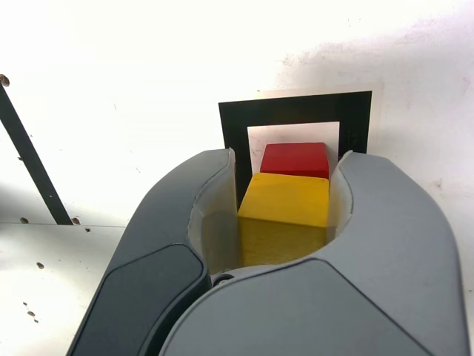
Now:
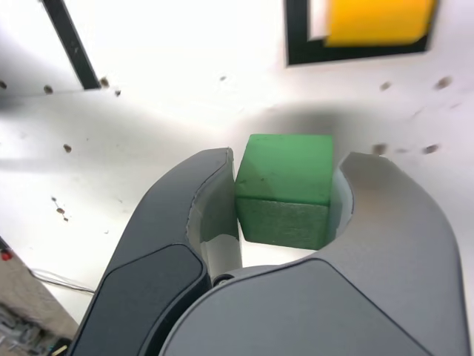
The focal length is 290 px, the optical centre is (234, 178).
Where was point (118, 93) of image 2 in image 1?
[88, 230]
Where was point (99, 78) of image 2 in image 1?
[71, 218]
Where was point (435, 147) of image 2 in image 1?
hidden
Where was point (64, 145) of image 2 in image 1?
[37, 263]
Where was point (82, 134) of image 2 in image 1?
[55, 256]
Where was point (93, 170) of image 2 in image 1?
[64, 284]
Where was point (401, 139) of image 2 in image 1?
hidden
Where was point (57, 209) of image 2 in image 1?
[28, 312]
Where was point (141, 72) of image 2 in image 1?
[108, 217]
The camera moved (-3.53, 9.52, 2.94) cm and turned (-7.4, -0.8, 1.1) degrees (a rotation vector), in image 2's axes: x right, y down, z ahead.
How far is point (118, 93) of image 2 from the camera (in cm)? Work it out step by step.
Match in image 1: (88, 230)
Lens distortion: small
With the camera's turn undone = (88, 230) rotated by (7.4, 0.8, -1.1) degrees = (96, 194)
Parallax in y = 194 - 93 = 101 px
Pixels from centre = 194 - 178 = 16 px
Depth = (focal length × move down - pixels from centre × move ahead) / parallax = (290 × 9.52 - 16 × 2.94) / 101 = (2760.8 - 47.04) / 101 = 2713.76 / 101 = 26.9 cm
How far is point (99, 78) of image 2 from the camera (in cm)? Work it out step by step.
Match in image 1: (71, 218)
Lens distortion: small
With the camera's turn undone = (71, 218) rotated by (7.4, 0.8, -1.1) degrees = (78, 183)
Parallax in y = 183 - 78 = 105 px
Pixels from centre = 183 - 178 = 5 px
Depth = (focal length × move down - pixels from centre × move ahead) / parallax = (290 × 9.52 - 5 × 2.94) / 105 = (2760.8 - 14.7) / 105 = 2746.1 / 105 = 26.2 cm
